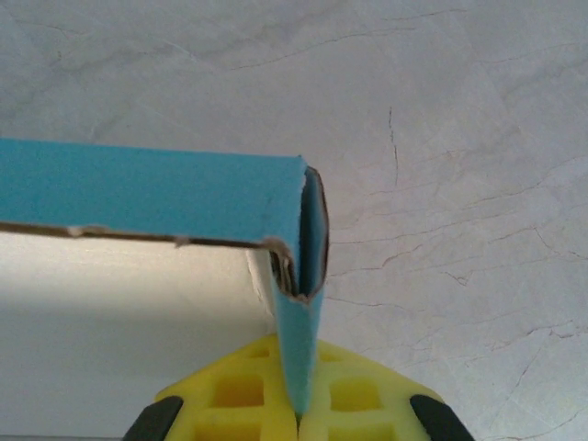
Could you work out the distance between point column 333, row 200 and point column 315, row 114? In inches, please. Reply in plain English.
Straight line: 1.9 inches.

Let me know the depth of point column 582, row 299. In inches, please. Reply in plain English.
9.7 inches or so.

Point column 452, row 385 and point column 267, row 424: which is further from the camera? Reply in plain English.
Point column 452, row 385 sits farther back.

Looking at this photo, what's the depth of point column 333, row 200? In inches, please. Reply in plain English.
I'd say 7.8 inches.

